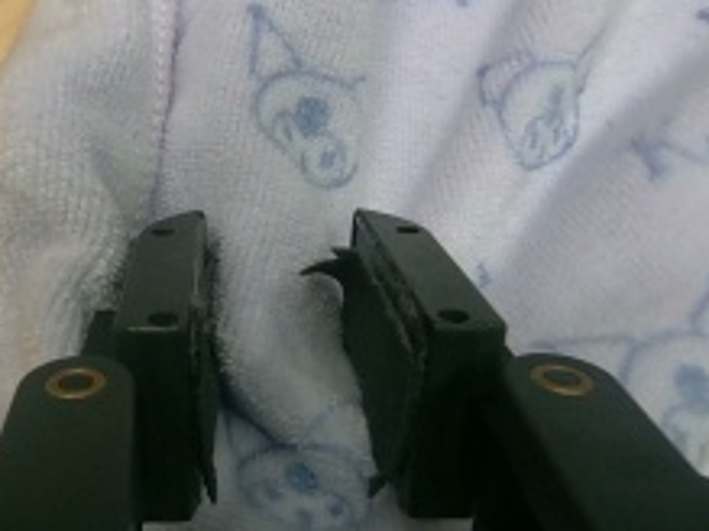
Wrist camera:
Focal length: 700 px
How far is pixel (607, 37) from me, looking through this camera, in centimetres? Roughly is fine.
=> Close to 14 cm.
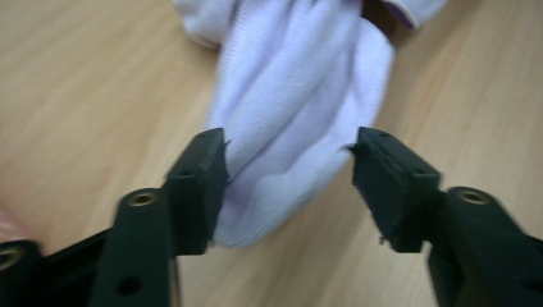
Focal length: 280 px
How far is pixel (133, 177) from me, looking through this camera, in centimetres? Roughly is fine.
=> Close to 19 cm.
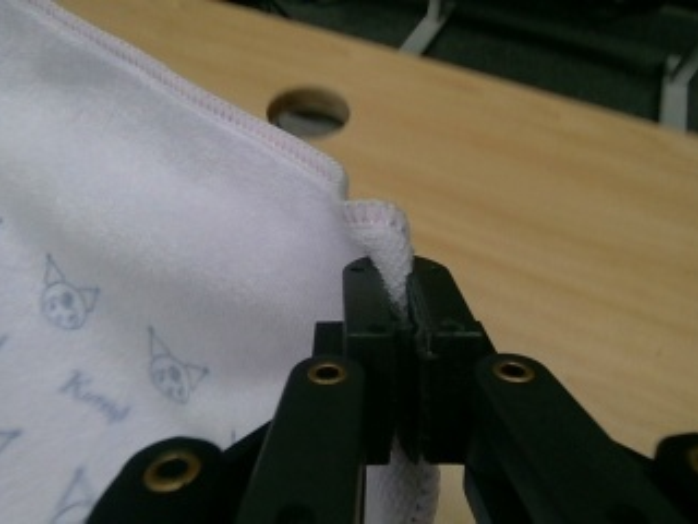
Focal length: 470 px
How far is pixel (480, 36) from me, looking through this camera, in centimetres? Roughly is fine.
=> Close to 155 cm.
